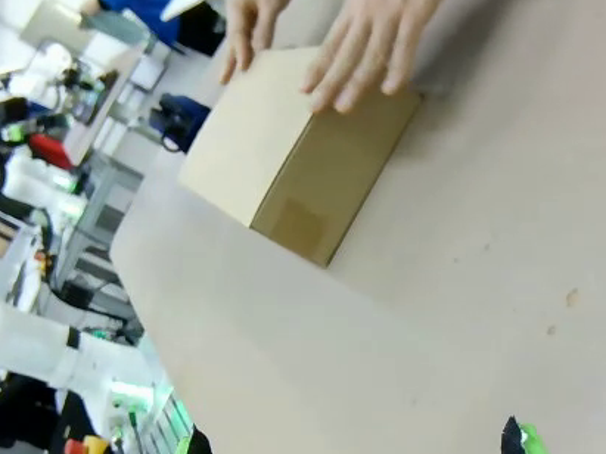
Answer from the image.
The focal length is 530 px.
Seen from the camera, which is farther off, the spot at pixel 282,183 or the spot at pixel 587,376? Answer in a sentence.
Between the spot at pixel 587,376 and the spot at pixel 282,183, the one that lies farther from the camera is the spot at pixel 282,183.
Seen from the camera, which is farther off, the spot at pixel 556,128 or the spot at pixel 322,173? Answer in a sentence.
Between the spot at pixel 322,173 and the spot at pixel 556,128, the one that lies farther from the camera is the spot at pixel 322,173.
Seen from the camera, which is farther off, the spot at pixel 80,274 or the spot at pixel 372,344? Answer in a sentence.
Between the spot at pixel 372,344 and the spot at pixel 80,274, the one that lies farther from the camera is the spot at pixel 80,274.
